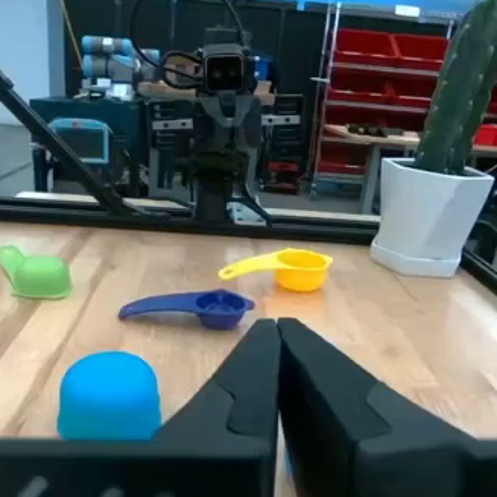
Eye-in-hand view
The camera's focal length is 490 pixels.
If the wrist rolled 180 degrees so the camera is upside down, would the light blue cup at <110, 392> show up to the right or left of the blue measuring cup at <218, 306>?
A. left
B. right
B

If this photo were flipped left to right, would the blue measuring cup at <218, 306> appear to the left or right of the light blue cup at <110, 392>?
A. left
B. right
A

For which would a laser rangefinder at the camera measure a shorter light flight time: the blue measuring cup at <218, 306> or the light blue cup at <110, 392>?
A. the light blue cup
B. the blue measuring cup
A

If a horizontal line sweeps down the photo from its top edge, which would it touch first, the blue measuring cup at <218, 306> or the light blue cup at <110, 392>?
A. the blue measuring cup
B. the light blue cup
A

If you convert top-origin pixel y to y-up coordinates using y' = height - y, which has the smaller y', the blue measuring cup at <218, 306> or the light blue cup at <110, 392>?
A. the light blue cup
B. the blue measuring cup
A

